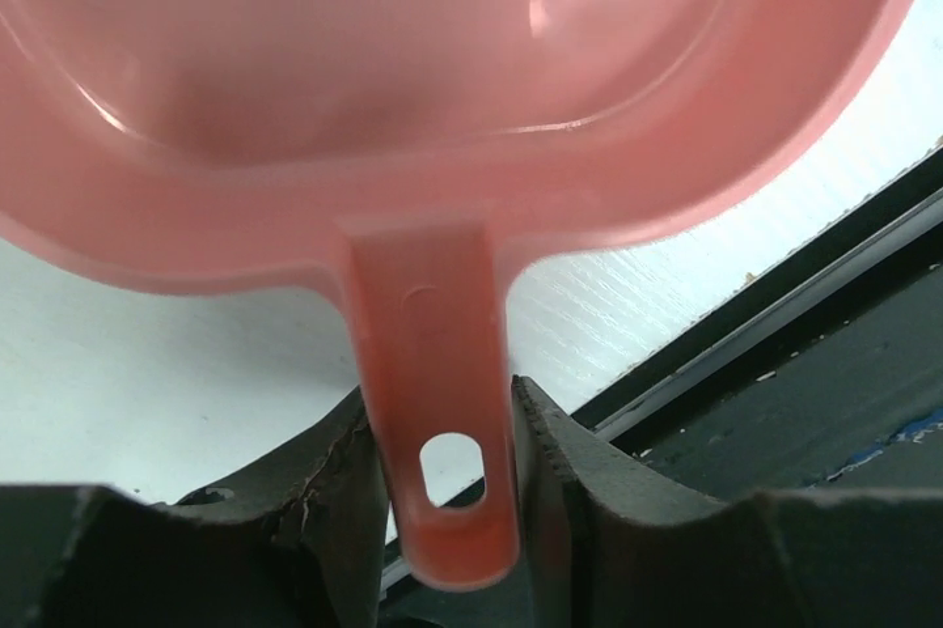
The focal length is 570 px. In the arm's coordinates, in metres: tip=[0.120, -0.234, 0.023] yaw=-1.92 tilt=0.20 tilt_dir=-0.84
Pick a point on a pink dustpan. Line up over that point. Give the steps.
Pink dustpan: pixel (363, 149)
Going straight down, the gripper lands at: (451, 374)
Offset right in the picture ≈ -0.017 m
Offset up in the picture ≈ 0.064 m
Picture right, in the arm's axes = (cos(yaw), sin(yaw)) = (cos(-1.92), sin(-1.92)) = (-0.342, -0.940)
Picture up, in the arm's axes = (-sin(yaw), cos(yaw)) = (0.940, -0.342)
Move = offset right × picture right + offset up × picture up = -0.017 × (-0.342, -0.940) + 0.064 × (0.940, -0.342) = (0.066, -0.006) m
New position = tip + move = (0.120, -0.234) + (0.066, -0.006) = (0.186, -0.240) m
Distance to move = √(0.066² + (-0.006)²) = 0.066 m
Already lined up (within 0.02 m)? 0.066 ≥ 0.02, so no
